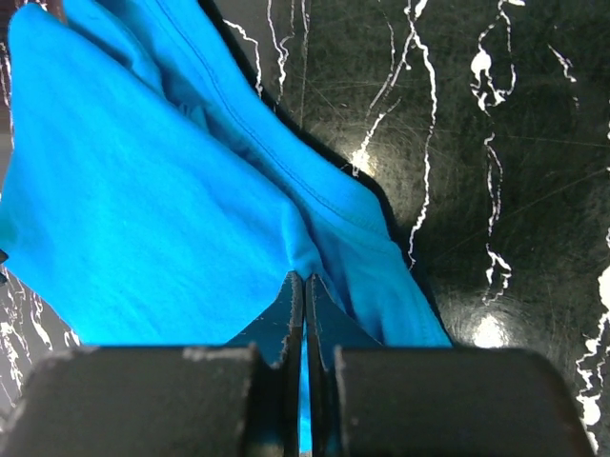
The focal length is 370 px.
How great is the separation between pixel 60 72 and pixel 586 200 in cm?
23.3

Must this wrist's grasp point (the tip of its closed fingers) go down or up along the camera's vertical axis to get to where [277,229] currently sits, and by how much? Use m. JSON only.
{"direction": "up", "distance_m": 0.020}

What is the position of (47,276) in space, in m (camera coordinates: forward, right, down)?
(0.232, -0.165, 0.028)

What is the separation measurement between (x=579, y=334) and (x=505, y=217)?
4.9 centimetres

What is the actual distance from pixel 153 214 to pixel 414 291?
12.5 cm

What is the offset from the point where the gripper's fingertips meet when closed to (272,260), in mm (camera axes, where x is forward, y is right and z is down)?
(11, -14, -7)

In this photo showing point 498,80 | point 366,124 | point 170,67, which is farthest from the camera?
point 170,67

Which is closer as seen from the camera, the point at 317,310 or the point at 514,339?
the point at 317,310

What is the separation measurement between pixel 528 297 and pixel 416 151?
68mm

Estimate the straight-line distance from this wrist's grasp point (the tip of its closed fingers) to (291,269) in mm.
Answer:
10

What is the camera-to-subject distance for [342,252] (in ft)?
0.51

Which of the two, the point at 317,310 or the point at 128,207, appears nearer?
the point at 317,310

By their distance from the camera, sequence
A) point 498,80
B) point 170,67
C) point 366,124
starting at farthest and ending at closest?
point 170,67, point 366,124, point 498,80

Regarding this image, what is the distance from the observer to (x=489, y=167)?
0.430ft

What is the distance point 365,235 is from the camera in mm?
151

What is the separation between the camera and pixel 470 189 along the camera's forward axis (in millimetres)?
136

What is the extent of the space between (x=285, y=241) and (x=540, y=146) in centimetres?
9.9

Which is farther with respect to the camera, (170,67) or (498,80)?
(170,67)

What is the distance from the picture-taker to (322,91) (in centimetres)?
15.4

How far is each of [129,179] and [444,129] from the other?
14.4 centimetres

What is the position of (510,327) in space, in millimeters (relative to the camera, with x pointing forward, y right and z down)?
(142, 77, 36)

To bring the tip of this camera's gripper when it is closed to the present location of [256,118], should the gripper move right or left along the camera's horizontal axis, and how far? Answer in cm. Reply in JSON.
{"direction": "left", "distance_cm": 2.1}

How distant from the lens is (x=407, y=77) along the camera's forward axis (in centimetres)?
13.7

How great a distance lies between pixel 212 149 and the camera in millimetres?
163

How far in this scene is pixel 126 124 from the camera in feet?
0.57

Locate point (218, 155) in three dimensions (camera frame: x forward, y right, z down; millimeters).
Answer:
(162, -39, -33)

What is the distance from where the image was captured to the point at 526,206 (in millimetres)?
129
